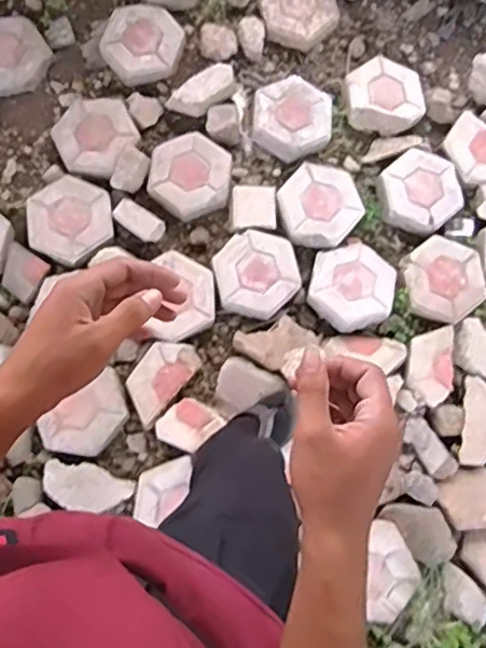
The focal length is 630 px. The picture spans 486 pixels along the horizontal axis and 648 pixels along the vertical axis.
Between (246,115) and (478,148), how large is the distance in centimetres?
61.1

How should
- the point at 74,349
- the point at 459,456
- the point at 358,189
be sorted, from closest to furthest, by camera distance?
the point at 74,349, the point at 459,456, the point at 358,189

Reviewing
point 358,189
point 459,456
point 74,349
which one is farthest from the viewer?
point 358,189

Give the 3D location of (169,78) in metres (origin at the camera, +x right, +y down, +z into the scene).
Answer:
(-0.197, -0.660, 1.645)

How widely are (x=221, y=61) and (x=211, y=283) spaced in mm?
612

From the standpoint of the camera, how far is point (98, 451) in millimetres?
1411

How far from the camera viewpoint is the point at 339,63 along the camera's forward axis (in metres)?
1.689

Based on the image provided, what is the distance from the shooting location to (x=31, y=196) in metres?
1.550

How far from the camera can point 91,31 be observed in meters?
1.654

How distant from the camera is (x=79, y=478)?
1.410 metres

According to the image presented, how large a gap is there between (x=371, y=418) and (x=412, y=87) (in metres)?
1.408

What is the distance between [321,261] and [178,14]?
0.782 meters

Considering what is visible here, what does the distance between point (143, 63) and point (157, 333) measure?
0.704 metres

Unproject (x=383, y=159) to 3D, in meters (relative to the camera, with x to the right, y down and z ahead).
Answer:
(0.362, -0.432, 1.633)

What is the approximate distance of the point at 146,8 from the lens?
5.326 feet

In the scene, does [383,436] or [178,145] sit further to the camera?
[178,145]

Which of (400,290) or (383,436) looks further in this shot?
(400,290)

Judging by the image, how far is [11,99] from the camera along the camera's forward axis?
1.616 m

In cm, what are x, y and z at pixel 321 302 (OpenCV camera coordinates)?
(18.7, -5.5, 152.3)

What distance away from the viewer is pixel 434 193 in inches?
62.96

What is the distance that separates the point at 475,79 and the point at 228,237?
0.789 meters

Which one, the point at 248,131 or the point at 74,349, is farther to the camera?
the point at 248,131

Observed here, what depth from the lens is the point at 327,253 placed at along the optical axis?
1550mm
